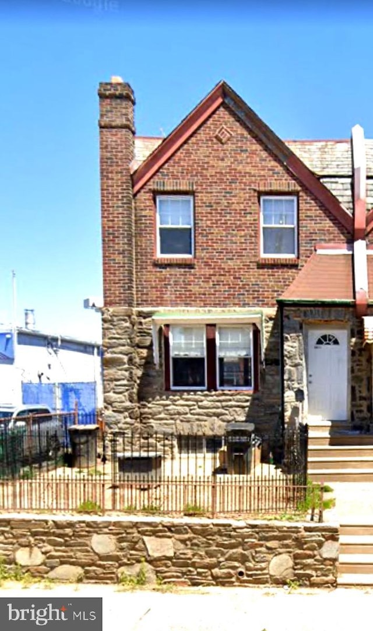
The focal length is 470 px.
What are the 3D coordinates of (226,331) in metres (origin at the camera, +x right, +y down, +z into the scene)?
(1.03, 0.41, 12.02)

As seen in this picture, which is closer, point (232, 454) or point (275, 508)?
point (275, 508)

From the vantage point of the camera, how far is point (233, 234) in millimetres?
12227

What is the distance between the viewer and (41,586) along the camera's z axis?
23.1ft

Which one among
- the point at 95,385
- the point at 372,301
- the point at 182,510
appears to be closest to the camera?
the point at 182,510

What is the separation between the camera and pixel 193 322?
11711mm

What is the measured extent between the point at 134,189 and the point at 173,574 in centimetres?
885

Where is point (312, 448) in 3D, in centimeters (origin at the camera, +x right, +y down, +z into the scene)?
(272, 289, 1009)

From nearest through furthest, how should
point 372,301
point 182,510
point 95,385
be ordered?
1. point 182,510
2. point 372,301
3. point 95,385

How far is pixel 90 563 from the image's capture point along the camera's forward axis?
7223mm

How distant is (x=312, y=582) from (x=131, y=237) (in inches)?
335

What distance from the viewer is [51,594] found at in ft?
22.3

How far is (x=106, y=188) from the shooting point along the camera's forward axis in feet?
39.0

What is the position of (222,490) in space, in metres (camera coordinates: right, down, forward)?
(0.58, 2.80, 7.45)

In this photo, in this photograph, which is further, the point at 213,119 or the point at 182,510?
the point at 213,119

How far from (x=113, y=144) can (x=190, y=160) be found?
2.02m

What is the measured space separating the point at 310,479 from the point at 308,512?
6.57 feet

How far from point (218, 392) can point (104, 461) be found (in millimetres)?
3322

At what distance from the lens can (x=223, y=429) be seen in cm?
1176

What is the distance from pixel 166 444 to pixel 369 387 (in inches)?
204

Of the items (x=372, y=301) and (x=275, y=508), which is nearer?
(x=275, y=508)

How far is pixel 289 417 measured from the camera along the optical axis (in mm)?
10969

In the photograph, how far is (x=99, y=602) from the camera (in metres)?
6.57
